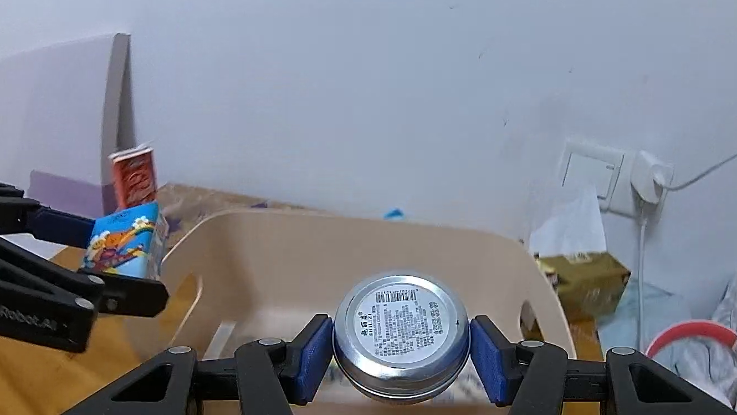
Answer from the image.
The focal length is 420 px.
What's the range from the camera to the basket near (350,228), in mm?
376 mm
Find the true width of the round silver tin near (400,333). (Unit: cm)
4.3 cm
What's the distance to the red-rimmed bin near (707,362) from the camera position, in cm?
42.8 cm
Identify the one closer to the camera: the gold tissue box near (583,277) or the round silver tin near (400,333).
The round silver tin
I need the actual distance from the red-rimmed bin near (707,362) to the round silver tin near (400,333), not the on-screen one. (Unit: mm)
537 mm
